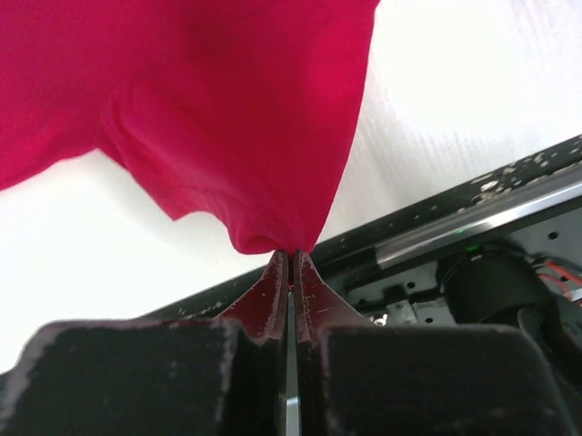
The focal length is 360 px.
is the spot at pixel column 79, row 89 behind the spot at pixel column 30, row 183 depth-wise
(Y/N)
N.
Camera distance of the spot at pixel column 35, row 133?
24.6 centimetres.
Looking at this photo, what's the depth of the spot at pixel column 215, row 215?
26.2 centimetres.
Which is nearer in depth, the spot at pixel column 413, row 155 or the spot at pixel column 257, row 14?
The spot at pixel column 257, row 14.
Please tell me the depth of the spot at pixel column 494, row 94 as seen from the camera.
21.2 centimetres.
How much distance lies between the spot at pixel column 35, row 133 and the spot at pixel column 215, row 215, point to point?
13.6 centimetres.
Please compute the straight-line distance between the spot at pixel column 30, row 183 and the spot at pixel column 257, row 14.
21.9 centimetres.
How far are the spot at pixel column 494, row 94 and the spot at pixel column 413, row 155 from each other?
5.8 centimetres.
